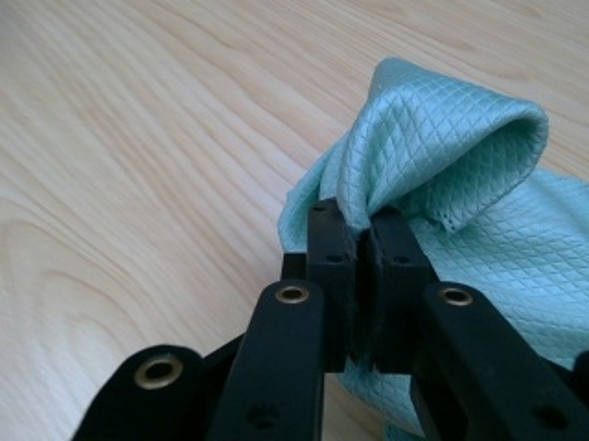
Taking the spot at pixel (424, 339) as the reference, the spot at pixel (354, 26) is farther away by 15.4 centimetres.
The cloth at (442, 138) and the spot at pixel (236, 289) are 8.6 centimetres apart.
Of the cloth at (442, 138) and the spot at pixel (236, 318), the one in front from the camera's view is the cloth at (442, 138).
The spot at pixel (381, 309) appears at a camera distance of 7.6 centimetres.
The distance between the lens and the spot at pixel (372, 127) is 9.5 centimetres.
From the look of it, the spot at pixel (236, 289) is 14.0 centimetres from the camera.
Along the camera's viewing axis, the spot at pixel (374, 136) is 9.5 centimetres out.
The segment joining the spot at pixel (354, 26) and the spot at pixel (372, 127) has a length of 15.6 centimetres.
